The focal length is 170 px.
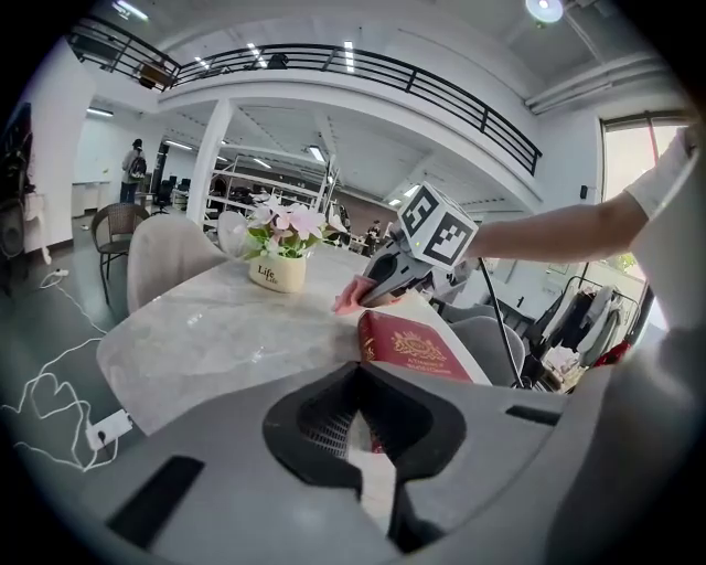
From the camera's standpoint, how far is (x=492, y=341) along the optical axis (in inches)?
19.82

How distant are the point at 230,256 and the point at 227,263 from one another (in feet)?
1.03

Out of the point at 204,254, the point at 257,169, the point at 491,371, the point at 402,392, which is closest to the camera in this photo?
the point at 402,392

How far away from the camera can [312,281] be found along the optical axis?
458mm

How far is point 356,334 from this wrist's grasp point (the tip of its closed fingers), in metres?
0.20

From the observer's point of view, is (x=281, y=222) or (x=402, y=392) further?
(x=281, y=222)

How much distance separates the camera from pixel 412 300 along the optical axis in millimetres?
609

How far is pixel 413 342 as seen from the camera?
256 mm

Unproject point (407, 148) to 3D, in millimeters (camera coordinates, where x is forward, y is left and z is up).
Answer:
(2465, -976, 2385)

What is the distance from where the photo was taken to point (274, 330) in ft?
0.78

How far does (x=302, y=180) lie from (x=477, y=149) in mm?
5064

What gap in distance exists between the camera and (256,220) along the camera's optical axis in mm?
280

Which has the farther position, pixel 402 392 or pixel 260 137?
pixel 260 137

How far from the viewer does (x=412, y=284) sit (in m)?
0.23

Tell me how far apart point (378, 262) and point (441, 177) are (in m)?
3.91

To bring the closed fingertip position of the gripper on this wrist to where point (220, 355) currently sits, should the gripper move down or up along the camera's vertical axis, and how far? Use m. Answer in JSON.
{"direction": "down", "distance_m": 0.037}

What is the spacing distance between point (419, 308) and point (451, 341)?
17.5 centimetres

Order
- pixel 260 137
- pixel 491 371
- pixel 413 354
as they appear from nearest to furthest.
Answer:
pixel 413 354 < pixel 491 371 < pixel 260 137

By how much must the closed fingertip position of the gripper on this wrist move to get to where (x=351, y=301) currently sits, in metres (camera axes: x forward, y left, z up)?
(0.152, 0.011, 0.020)

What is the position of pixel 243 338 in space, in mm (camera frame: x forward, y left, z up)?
(199, 151, -79)

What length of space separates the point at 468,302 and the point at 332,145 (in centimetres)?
426.1

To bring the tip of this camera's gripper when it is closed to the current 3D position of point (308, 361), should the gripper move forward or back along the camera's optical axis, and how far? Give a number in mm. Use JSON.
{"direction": "forward", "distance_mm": 99}

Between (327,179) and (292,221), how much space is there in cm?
211.7

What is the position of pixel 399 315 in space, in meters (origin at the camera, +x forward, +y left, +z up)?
(0.449, -0.129, -0.096)

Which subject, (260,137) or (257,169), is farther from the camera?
(257,169)

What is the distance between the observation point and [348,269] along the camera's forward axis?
0.70 meters

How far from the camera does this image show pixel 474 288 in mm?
2454
